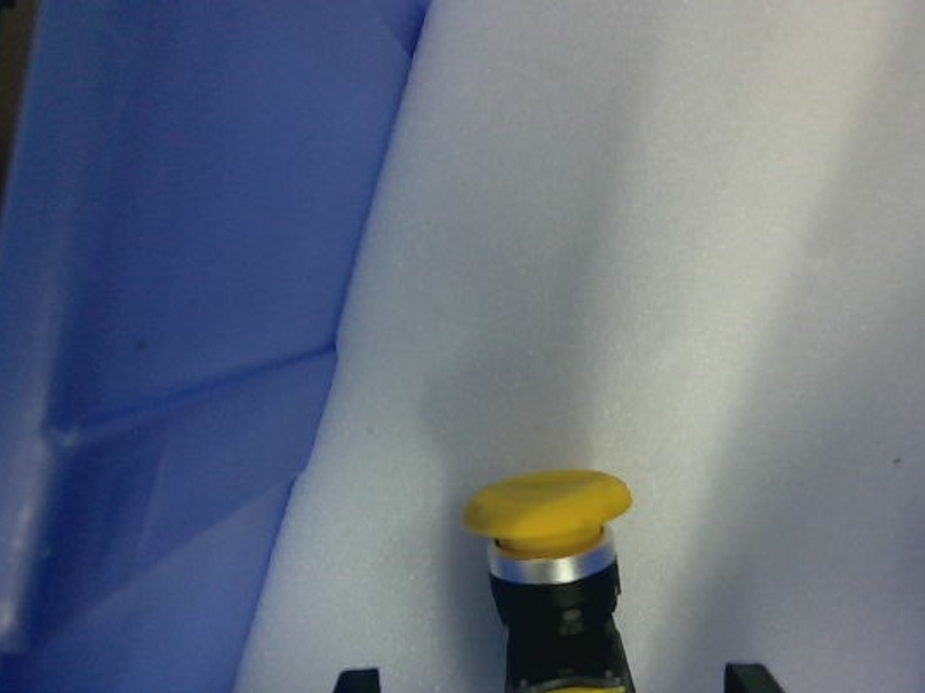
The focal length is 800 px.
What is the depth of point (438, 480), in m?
0.207
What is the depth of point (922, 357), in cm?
19.1
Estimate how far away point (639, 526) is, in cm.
20.5
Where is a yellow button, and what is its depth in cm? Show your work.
Location: (546, 512)
Edge pixels: (464, 514), (619, 514)
Size in the image = 619 - 464 = 155 px
Actual size ≈ 3.5 cm
Depth = focal length × actual size / size in the image = 800 × 3.5 / 155 = 18.1 cm
